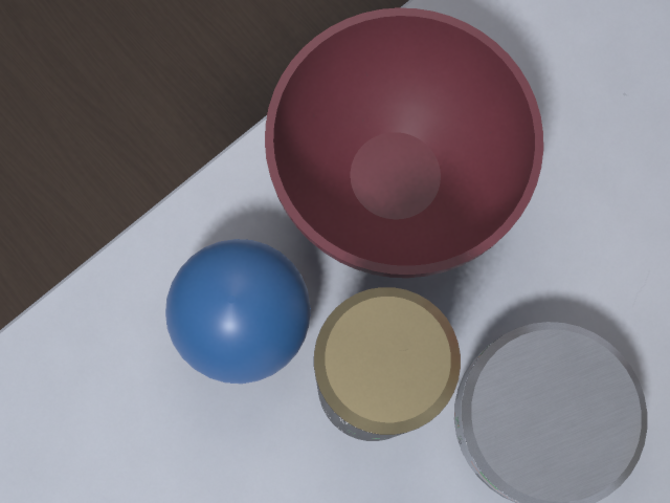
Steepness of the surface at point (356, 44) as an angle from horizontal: 75 degrees
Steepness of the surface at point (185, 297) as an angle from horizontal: 39 degrees
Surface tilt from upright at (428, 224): 52 degrees
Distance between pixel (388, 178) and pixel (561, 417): 6 in
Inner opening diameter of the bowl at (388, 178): 5 in
